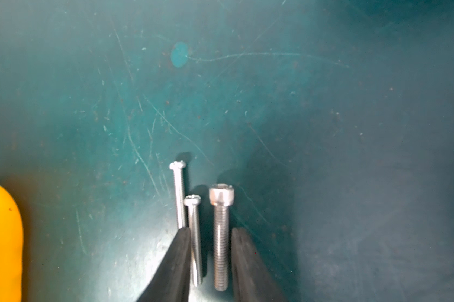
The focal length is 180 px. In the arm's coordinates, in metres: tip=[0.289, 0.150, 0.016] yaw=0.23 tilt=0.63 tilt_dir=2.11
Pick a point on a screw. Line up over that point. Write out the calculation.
Screw: pixel (193, 199)
Going straight down, the gripper lands at: (206, 237)
Gap right in the picture ≈ -0.006 m
Gap up in the picture ≈ 0.020 m
Picture right, in the arm's axes = (cos(yaw), sin(yaw)) = (cos(0.23), sin(0.23)) = (0.974, 0.228)
Picture up, in the arm's axes = (-sin(yaw), cos(yaw)) = (-0.228, 0.974)
Move = gap right * picture right + gap up * picture up = -0.006 * (0.974, 0.228) + 0.020 * (-0.228, 0.974) = (-0.010, 0.018) m
Target = tip + move = (0.289, 0.150) + (-0.010, 0.018) = (0.279, 0.168) m
Length of the move = sqrt((-0.010)^2 + 0.018^2) = 0.021 m
Already lined up (within 0.02 m)? 0.021 >= 0.02, so no
